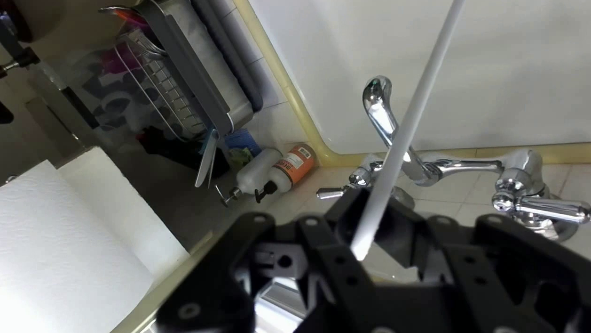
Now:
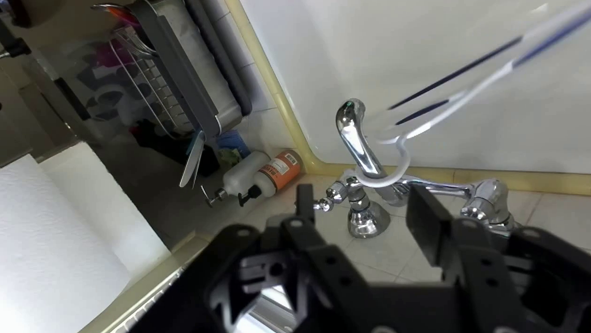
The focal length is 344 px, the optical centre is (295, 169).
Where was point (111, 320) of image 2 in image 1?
[137, 323]
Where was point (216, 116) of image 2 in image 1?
[228, 113]
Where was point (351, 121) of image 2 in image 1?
[378, 98]
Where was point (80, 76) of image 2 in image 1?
[86, 85]
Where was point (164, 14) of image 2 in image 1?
[171, 14]
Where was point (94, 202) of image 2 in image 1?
[111, 206]
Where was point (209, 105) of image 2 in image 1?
[220, 102]
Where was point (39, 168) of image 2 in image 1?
[58, 174]
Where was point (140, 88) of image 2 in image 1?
[148, 92]
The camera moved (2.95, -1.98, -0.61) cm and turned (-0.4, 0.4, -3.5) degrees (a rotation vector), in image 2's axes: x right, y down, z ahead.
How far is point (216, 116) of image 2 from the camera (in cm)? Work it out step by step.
Match in image 1: (228, 113)
Lens distortion: small
With the camera's turn undone = (228, 113) rotated by (0.4, -0.4, 3.5) degrees = (229, 106)
Shift in x = 229 - 216 = 13 px
Pixels from centre = 229 - 295 = -66 px
Depth = (focal length × move right - pixels from centre × move ahead) / shift = (344 × 2.95 - (-66) × (-0.61)) / 13 = (1014.8 - 40.26) / 13 = 974.54 / 13 = 75.0 cm
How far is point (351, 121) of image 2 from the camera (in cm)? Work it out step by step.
Match in image 1: (378, 98)
Lens distortion: small
With the camera's turn undone = (378, 98) rotated by (0.4, -0.4, 3.5) degrees = (380, 101)
Shift in x = 380 - 351 = 29 px
Pixels from centre = 380 - 295 = 85 px
Depth = (focal length × move right - pixels from centre × move ahead) / shift = (344 × 2.95 - 85 × (-0.61)) / 29 = (1014.8 - (-51.85)) / 29 = 1066.65 / 29 = 36.8 cm
